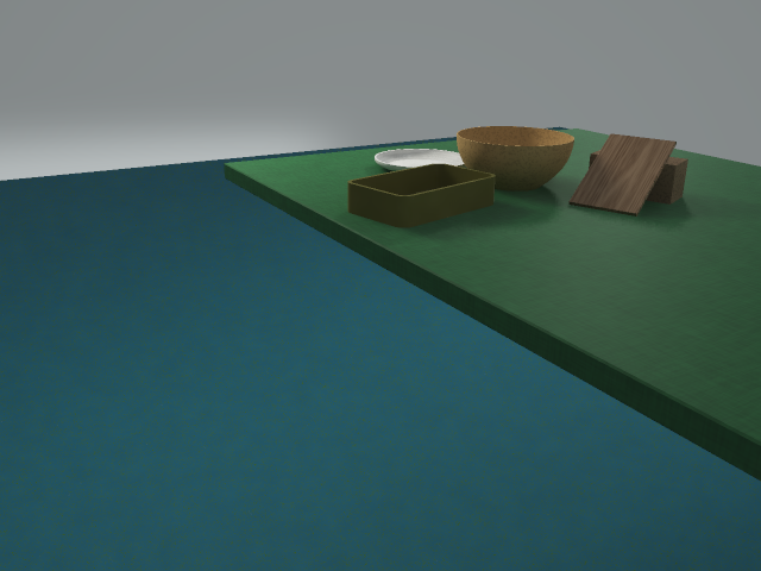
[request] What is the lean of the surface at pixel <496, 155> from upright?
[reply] Approx. 10 degrees.
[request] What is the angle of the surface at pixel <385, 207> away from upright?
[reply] Approx. 0 degrees.
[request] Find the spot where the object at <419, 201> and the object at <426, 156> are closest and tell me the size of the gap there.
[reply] Approx. 83 mm.
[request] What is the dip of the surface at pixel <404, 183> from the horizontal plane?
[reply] Approx. 90 degrees.
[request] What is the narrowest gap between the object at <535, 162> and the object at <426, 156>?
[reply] Approx. 25 mm.
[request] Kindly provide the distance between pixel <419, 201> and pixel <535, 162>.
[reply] Approx. 251 mm.
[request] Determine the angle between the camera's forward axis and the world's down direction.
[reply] Approx. 69 degrees.
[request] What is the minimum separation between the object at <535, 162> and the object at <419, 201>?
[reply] Approx. 31 mm.
